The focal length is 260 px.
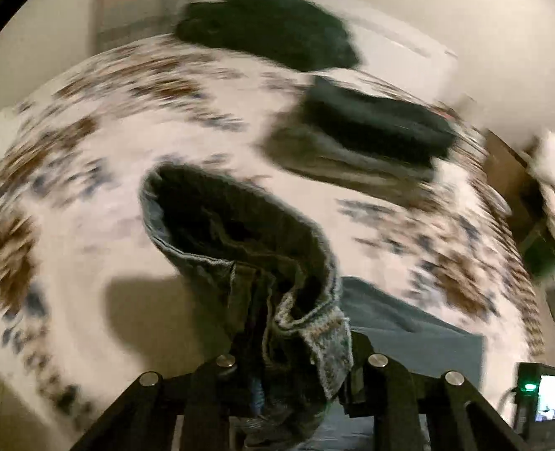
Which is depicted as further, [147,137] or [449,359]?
[147,137]

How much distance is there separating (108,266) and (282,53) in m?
1.049

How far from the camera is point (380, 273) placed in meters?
0.375

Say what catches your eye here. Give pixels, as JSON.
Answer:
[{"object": "blue jeans", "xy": [252, 278]}]

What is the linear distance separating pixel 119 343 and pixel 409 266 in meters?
0.456

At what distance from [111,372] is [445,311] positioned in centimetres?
51.3

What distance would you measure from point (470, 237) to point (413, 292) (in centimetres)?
32.3

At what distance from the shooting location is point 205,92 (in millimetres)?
615

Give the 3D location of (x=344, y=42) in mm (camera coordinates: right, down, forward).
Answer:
(349, -1050, 1134)

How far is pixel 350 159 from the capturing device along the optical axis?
41.7 centimetres

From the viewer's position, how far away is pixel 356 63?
50.79 inches

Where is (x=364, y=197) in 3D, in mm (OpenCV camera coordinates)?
(169, -57, 478)

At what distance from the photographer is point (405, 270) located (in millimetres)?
393

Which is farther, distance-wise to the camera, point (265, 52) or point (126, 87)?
point (265, 52)

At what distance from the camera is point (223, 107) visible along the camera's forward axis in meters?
0.583

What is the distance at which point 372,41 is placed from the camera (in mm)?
1247

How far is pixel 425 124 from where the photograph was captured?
0.384 meters

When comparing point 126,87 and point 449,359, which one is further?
point 126,87
